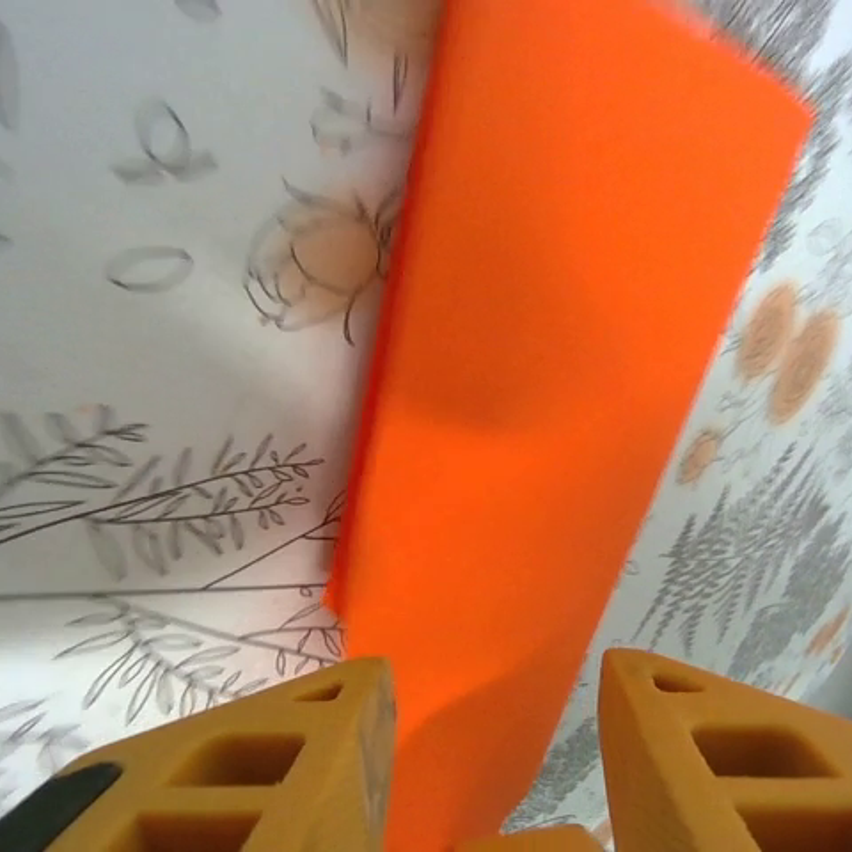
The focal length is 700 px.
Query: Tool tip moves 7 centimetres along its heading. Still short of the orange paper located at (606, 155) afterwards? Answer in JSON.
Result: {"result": false}
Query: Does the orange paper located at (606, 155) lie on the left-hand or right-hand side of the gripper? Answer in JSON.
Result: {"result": "right"}
